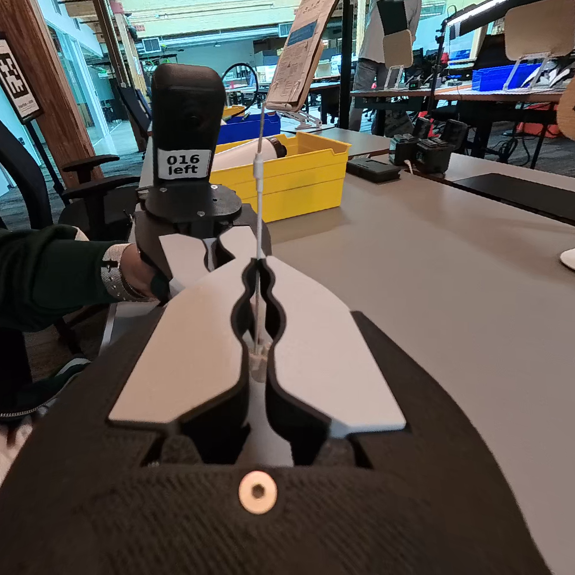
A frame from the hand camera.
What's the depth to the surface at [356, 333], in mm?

91

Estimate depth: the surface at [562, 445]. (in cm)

20.9

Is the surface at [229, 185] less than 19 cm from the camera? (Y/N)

N

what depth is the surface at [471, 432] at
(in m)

0.069

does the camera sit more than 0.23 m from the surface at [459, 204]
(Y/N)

Y

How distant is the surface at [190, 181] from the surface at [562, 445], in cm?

30.6

